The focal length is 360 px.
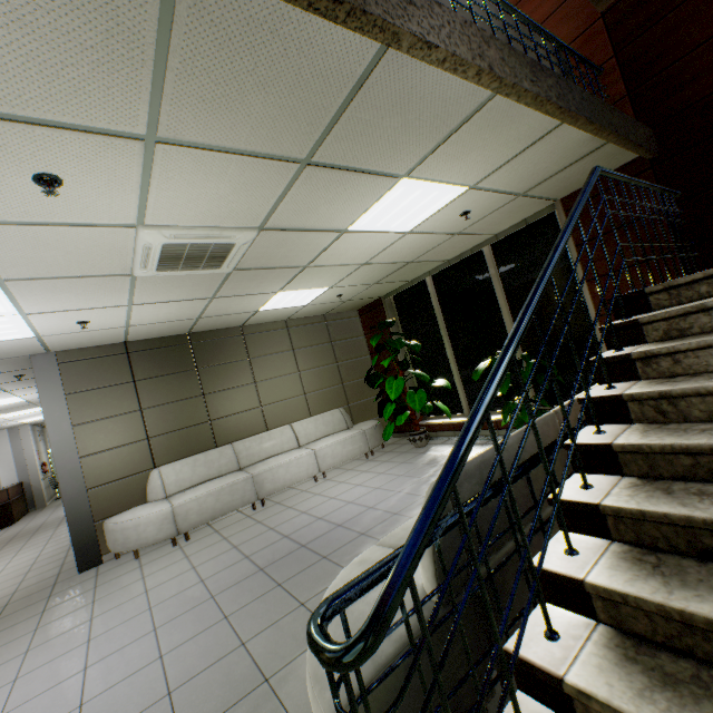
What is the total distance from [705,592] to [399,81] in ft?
8.90

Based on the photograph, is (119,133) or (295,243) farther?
(295,243)

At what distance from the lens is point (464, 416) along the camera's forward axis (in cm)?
714

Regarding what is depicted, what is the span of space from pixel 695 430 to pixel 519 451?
0.86 meters

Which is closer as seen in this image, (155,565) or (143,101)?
(143,101)

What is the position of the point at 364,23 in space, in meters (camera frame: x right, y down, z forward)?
(0.04, -1.49, 1.60)

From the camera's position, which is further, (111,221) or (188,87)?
(111,221)

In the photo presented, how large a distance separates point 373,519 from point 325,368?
4343 mm

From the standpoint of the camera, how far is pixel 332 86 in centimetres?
200

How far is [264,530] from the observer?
4844 millimetres

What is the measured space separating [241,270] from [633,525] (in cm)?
419

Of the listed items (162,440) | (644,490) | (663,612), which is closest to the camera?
(663,612)

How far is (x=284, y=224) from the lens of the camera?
11.3ft

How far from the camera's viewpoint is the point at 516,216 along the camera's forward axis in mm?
5121

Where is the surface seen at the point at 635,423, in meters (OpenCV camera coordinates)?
(1.49, 0.36, 1.91)

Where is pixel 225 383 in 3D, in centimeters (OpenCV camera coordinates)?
(-251, 52, 684)

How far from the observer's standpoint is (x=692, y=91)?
375cm

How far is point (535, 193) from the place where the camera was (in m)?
4.42

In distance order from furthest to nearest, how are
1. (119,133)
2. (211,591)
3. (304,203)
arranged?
(211,591), (304,203), (119,133)

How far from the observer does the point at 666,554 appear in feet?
4.58

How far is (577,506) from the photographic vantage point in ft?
5.33

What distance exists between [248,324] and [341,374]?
237 cm

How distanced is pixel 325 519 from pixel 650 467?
3.82m
